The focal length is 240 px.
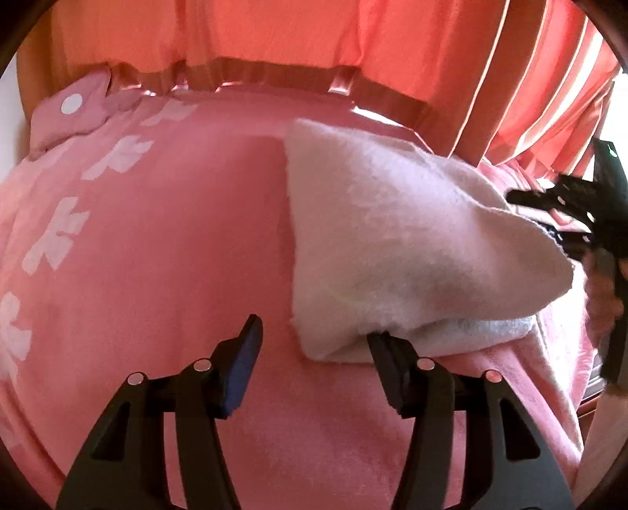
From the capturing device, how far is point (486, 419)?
45mm

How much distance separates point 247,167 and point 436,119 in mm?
364

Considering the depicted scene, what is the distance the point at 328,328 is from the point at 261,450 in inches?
3.42

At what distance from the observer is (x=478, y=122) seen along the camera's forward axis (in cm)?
34.1

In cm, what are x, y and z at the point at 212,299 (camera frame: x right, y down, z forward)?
(-7.0, 3.1, 15.7)

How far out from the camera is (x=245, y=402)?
12.2 centimetres

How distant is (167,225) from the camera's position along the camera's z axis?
0.18 m

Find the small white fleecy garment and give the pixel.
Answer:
(397,235)

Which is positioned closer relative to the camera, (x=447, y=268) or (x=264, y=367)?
(x=447, y=268)

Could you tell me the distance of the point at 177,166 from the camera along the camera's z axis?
23.3 cm

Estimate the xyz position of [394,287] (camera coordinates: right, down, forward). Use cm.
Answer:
(3.9, 1.5, 10.9)

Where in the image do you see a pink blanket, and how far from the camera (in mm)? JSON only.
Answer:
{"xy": [165, 251], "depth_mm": 170}

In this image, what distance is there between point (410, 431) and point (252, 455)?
0.344 ft

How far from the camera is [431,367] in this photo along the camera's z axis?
0.07 metres

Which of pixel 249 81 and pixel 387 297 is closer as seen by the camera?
pixel 387 297

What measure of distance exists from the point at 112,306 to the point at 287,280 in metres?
0.14

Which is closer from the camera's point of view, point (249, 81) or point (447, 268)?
point (447, 268)

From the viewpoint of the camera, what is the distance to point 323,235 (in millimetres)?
140

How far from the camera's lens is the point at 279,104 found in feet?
1.24
